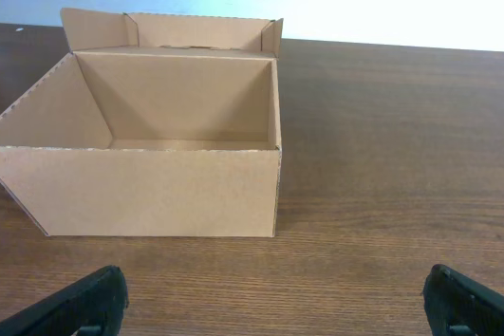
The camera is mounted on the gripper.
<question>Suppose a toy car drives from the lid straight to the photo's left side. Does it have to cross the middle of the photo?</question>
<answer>no</answer>
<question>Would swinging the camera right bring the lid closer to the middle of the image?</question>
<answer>no</answer>
